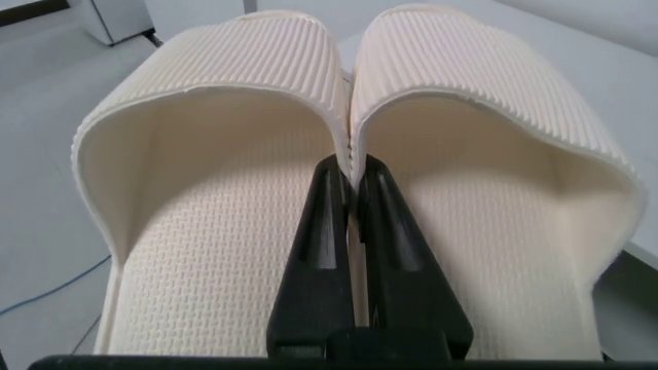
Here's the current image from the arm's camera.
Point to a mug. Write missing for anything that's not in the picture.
missing
